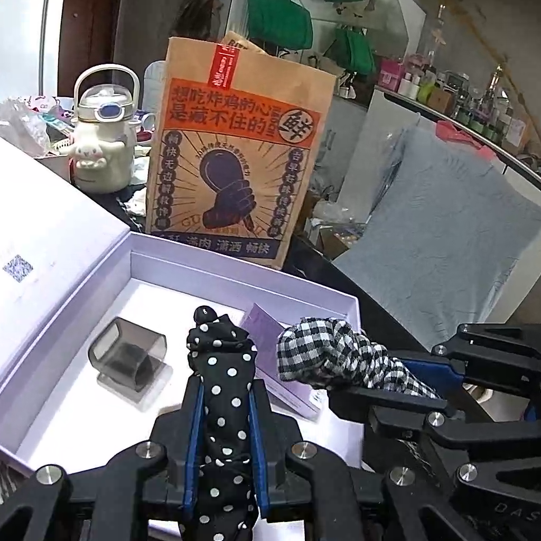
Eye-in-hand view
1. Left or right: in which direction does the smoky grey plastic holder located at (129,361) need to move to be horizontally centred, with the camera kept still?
Right
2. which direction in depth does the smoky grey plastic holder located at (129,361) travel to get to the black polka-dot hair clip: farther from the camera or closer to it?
Closer
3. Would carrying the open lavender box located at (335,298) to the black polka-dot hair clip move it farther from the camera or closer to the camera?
Closer
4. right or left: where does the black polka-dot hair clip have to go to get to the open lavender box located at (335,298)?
Right
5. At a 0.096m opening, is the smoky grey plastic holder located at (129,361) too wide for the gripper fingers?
No
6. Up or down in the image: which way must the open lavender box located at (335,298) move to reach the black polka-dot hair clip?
Down
